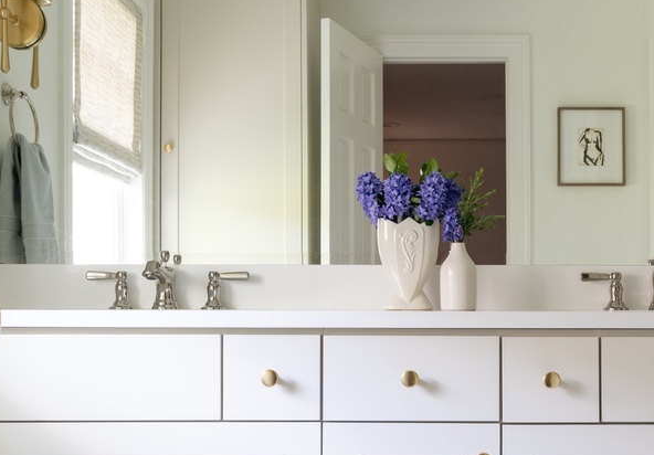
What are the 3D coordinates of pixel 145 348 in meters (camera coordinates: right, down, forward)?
(-0.32, 0.22, 1.58)

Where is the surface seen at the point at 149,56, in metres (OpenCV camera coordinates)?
(-0.40, -0.38, 2.06)

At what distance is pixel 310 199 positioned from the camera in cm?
199

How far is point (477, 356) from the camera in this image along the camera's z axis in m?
1.51

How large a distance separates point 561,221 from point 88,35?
1.15m

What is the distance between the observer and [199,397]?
1556 mm

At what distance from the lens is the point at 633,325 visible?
1474 mm

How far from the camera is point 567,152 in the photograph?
1.94 m

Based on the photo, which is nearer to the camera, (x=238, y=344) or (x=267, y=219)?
(x=238, y=344)

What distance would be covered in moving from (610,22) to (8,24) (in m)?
1.37

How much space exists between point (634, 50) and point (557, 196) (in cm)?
38

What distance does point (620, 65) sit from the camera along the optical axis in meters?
1.95

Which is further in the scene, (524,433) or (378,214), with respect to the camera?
(378,214)

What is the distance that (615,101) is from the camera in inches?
76.6

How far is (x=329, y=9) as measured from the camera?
6.67 ft

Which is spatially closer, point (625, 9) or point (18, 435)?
point (18, 435)

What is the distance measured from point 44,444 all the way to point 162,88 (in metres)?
0.86

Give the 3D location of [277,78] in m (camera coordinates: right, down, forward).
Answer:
(-0.11, -0.33, 2.03)

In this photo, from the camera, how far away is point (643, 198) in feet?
6.29

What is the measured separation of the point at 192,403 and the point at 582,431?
694 mm

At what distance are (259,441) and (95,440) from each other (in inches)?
11.3
